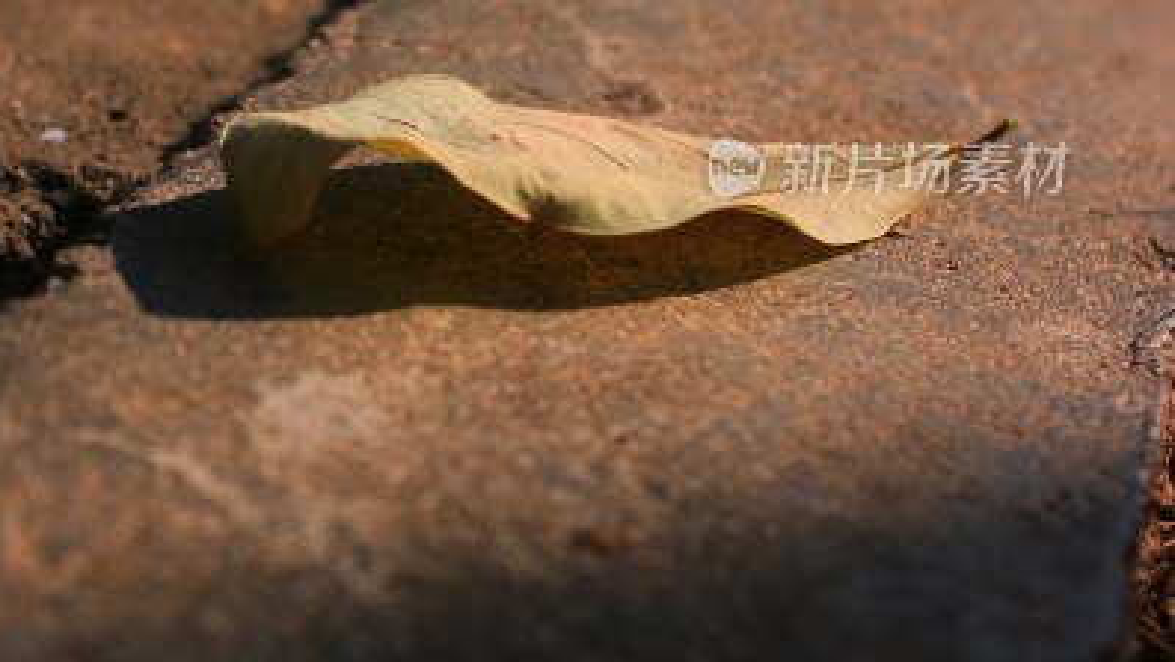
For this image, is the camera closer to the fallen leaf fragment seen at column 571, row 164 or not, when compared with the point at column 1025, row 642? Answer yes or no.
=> No
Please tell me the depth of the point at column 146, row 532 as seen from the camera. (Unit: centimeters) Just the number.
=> 34.3
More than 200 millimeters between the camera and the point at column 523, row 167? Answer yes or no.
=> Yes
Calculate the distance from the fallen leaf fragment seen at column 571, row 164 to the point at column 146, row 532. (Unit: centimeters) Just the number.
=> 7.0
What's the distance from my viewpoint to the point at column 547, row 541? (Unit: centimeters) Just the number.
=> 34.6
